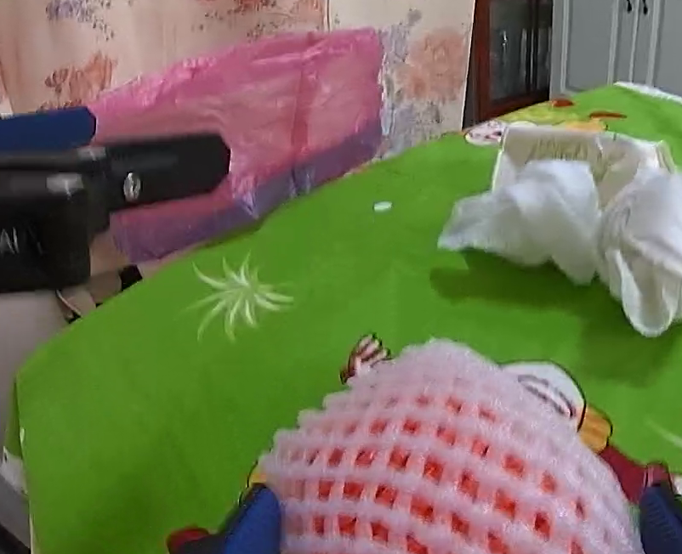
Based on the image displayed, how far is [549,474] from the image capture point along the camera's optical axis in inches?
3.61

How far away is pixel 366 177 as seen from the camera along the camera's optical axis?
1.106 ft

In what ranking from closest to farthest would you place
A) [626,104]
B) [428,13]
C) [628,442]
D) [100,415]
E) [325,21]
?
[628,442]
[100,415]
[626,104]
[325,21]
[428,13]

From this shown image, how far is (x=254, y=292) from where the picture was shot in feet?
0.844

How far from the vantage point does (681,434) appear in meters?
0.141

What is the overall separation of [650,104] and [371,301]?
0.359 m

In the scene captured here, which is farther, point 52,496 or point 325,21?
point 325,21

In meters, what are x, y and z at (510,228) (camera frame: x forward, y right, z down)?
(0.209, 0.069, -0.021)

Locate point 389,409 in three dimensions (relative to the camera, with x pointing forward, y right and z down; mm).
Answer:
(116, 11, 30)

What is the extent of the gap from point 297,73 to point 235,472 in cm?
21.6

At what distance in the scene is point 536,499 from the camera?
8.8cm

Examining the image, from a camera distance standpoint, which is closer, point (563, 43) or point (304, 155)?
point (304, 155)

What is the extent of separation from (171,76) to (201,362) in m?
0.346

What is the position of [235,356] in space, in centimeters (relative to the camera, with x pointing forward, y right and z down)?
(22.2, -4.6, 3.3)

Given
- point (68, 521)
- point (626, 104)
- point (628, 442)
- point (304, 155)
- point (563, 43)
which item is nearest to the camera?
point (628, 442)

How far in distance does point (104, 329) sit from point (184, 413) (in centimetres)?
9.5

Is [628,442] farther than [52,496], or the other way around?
[52,496]

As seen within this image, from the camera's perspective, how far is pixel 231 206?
0.301 meters

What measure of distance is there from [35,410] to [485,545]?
230mm

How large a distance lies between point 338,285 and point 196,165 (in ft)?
0.394

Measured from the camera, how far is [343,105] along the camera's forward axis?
0.324 meters

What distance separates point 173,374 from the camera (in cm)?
22.2

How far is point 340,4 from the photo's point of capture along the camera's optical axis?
1.882ft
